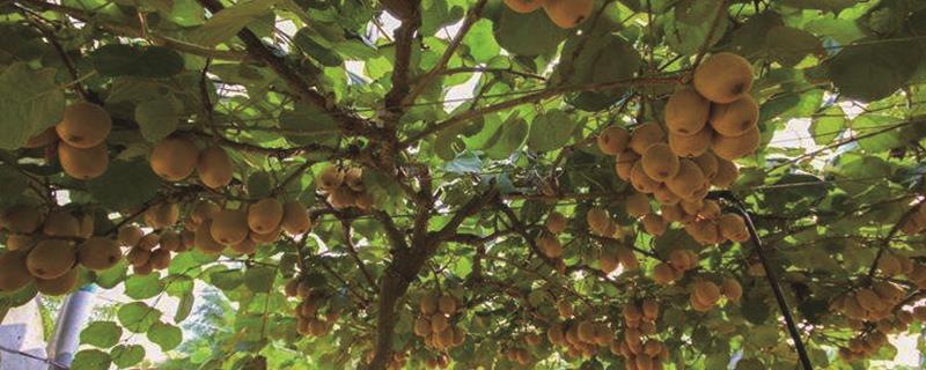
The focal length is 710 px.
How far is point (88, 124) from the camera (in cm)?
67.3
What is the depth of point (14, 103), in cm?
62.5
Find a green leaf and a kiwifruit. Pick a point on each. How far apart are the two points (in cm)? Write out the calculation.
Green leaf: at (137, 61), depth ≈ 65.4 cm
Kiwifruit: at (83, 125), depth ≈ 66.9 cm
Difference in the image plane ≈ 8.2 cm
Depth difference = 66.9 - 65.4 = 1.5 cm
Straight-line distance = √(difference in the image plane² + depth difference²) = √(8.2² + 1.5²) = 8.3 cm
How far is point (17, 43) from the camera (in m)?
0.686
